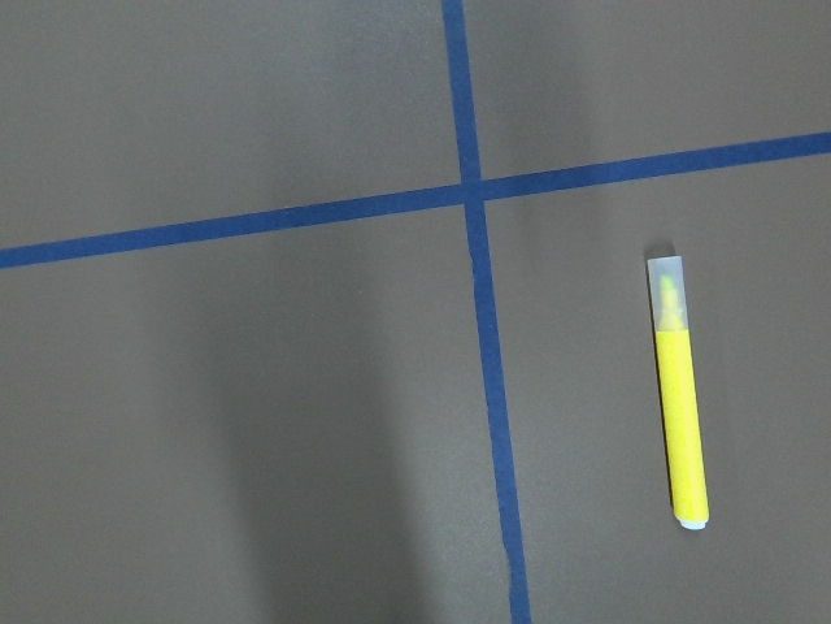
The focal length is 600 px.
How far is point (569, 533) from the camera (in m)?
0.31
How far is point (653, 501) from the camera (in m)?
0.30
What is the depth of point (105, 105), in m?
0.31
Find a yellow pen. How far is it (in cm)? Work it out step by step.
Pixel: (682, 432)
Opposite edges: (663, 257), (693, 530)
Size in the image = sqrt((693 - 663)^2 + (530 - 257)^2) = 275 px
Real size ≈ 13.4 cm
Depth = focal length * real size / size in the image = 600 * 13.4 / 275 = 29.2 cm
